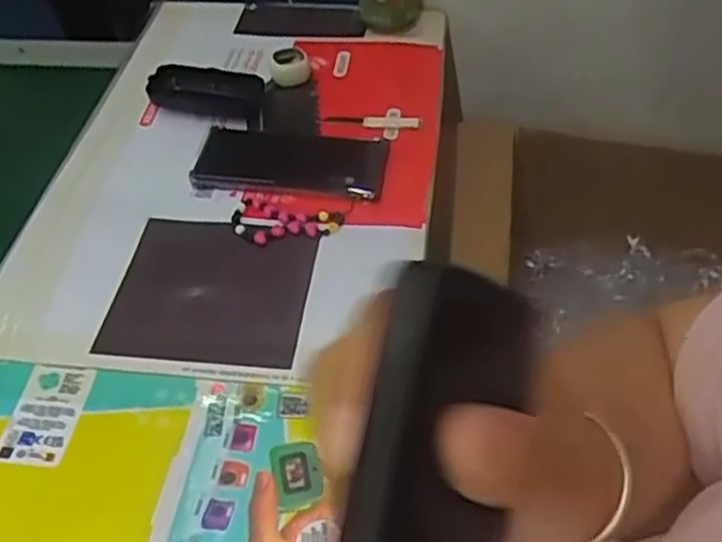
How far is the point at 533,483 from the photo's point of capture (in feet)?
0.568

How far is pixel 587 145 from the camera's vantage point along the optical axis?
2.766 ft

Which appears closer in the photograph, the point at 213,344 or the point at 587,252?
the point at 213,344

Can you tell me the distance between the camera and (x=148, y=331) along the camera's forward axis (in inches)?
21.16

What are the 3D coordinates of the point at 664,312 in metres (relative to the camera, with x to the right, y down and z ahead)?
(0.164, 0.022, 0.398)

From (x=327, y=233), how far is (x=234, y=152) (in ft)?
0.450

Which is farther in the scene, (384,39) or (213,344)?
(384,39)

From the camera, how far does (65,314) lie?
55.2 centimetres

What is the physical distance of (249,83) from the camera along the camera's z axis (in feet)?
2.323

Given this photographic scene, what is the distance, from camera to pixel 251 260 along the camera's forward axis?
58.9cm

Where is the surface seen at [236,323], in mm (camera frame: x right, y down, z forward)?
(-93, 39, 549)

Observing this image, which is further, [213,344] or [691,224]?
[691,224]

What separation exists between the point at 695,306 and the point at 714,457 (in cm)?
9.7

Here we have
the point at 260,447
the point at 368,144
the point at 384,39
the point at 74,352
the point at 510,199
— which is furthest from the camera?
the point at 510,199

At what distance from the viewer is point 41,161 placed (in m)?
0.923

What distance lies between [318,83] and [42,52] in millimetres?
399

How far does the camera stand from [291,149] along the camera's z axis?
68.4cm

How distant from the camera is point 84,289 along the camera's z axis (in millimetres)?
572

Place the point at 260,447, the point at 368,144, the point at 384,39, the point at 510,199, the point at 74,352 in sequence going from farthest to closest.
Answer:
the point at 510,199
the point at 384,39
the point at 368,144
the point at 74,352
the point at 260,447

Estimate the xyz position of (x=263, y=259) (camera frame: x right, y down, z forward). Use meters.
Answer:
(-0.078, -0.010, 0.588)

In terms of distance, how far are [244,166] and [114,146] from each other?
0.445 feet

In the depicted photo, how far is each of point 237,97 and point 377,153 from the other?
0.152 m

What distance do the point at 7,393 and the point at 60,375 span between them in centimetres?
3.6
